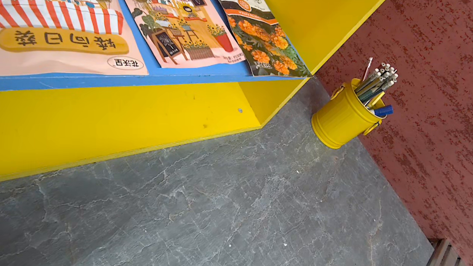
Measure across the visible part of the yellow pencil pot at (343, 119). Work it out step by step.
Physical span ≈ 11.0 cm
Edge pixels: (315, 133), (362, 104)
Span in the image = √((362 - 315)² + (133 - 104)²) = 55 px
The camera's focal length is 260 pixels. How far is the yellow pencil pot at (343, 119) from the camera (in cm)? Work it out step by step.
Distance from the camera = focal length · physical span / span in the image = 260 · 11.0 / 55 = 52.0 cm
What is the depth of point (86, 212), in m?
0.282
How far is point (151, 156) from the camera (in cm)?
35.2
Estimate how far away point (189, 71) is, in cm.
25.7
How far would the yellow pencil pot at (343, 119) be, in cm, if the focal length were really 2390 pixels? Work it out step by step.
Distance from the camera = focal length · physical span / span in the image = 2390 · 11.0 / 55 = 478.0 cm
